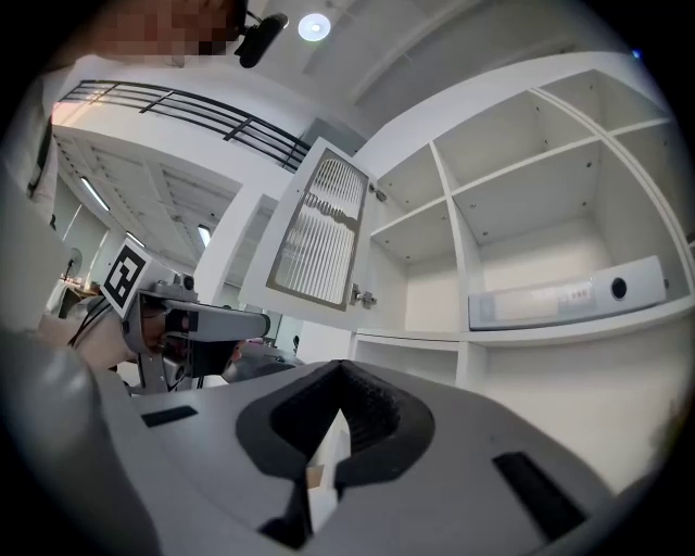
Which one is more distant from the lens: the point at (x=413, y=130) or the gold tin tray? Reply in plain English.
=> I can't spot any gold tin tray.
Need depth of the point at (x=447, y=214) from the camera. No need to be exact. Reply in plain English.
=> Somewhere near 37 cm.
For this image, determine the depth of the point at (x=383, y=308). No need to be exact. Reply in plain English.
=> Somewhere near 52 cm.
